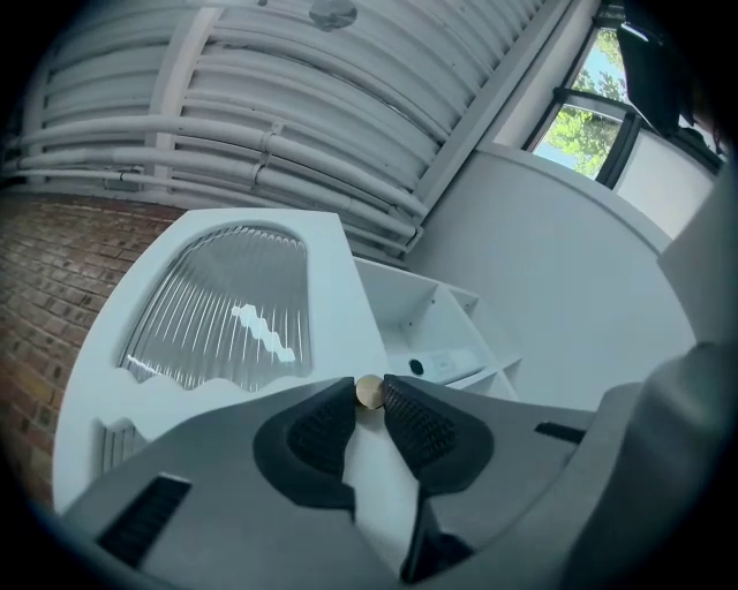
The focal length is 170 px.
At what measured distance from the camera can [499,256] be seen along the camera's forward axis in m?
0.809

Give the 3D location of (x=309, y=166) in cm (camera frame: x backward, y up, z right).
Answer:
(-73.4, 63.2, -30.1)

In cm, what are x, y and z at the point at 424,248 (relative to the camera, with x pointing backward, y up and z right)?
(-131.2, 34.9, 43.4)

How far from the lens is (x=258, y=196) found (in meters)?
0.776

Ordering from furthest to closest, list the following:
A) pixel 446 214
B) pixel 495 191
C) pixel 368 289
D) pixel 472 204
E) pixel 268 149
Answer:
pixel 446 214 → pixel 472 204 → pixel 495 191 → pixel 268 149 → pixel 368 289

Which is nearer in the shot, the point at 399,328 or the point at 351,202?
the point at 399,328

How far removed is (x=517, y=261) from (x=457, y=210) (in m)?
0.579

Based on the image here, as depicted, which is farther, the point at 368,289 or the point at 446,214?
the point at 446,214

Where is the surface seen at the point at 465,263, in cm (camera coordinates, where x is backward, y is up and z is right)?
(-99.0, 18.1, 59.0)

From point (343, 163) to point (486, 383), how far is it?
1071 millimetres

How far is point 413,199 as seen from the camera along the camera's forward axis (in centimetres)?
100.2

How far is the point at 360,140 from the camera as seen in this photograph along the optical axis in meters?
0.985

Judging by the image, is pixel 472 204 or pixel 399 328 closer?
pixel 399 328

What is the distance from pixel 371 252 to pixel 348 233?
0.911ft

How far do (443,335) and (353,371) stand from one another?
48.9cm

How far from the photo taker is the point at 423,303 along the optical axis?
0.619 m

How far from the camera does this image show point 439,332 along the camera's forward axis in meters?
0.549

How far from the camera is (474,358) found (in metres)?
0.349

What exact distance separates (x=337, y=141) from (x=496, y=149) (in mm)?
1098

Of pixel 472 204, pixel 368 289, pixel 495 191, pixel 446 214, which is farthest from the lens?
pixel 446 214

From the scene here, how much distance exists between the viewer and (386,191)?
2.986 ft

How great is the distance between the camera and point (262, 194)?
0.773m
